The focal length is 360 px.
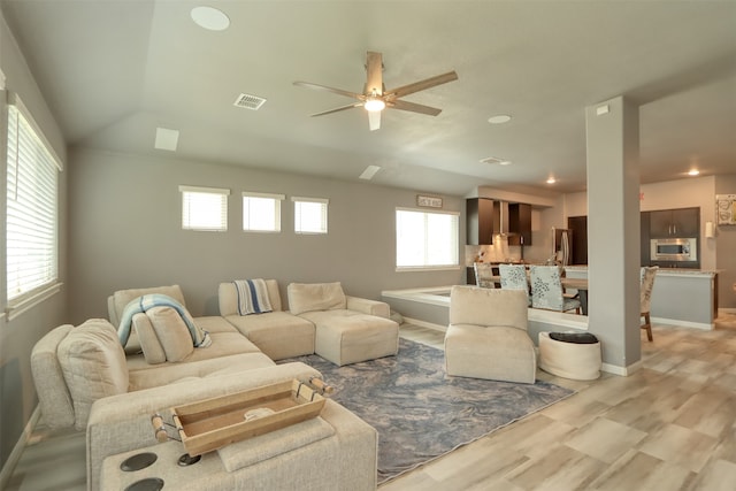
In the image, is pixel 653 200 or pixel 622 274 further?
pixel 653 200

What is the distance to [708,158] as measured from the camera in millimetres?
5852

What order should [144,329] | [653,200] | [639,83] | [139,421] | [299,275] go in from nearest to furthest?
[139,421]
[144,329]
[639,83]
[299,275]
[653,200]

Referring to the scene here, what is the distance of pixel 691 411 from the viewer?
112 inches

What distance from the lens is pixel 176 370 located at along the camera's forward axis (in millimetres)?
2580

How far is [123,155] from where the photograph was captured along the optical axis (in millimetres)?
4453

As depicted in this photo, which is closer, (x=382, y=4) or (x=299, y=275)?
(x=382, y=4)

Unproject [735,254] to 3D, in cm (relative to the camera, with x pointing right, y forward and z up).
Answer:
(714, 694, -18)

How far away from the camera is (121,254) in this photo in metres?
4.43

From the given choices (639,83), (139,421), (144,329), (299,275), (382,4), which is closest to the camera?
(139,421)

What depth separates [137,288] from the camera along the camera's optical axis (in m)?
4.50

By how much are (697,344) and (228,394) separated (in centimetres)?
593

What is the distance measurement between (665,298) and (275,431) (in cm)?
705

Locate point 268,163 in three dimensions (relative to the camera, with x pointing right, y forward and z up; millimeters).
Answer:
(-1480, 5316, 1215)

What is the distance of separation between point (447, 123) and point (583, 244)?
22.8ft

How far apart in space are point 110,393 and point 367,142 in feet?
13.4

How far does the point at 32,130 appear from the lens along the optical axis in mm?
2494

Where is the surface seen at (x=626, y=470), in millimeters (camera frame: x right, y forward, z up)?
(1513, 2094, -1321)

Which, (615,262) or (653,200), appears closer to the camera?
(615,262)

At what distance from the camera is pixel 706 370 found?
3764 millimetres

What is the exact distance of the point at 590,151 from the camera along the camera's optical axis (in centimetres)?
384

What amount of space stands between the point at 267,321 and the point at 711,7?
15.3 feet

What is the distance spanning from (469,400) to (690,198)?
7.57 metres
